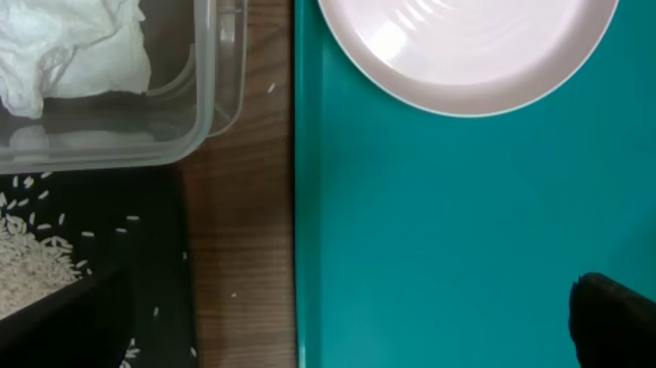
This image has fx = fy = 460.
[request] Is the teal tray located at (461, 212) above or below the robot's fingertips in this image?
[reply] above
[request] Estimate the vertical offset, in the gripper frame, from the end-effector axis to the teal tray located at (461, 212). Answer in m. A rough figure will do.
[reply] down: 0.11
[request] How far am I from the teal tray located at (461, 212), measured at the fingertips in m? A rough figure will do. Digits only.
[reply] 0.22
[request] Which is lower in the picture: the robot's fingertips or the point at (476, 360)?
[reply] the point at (476, 360)
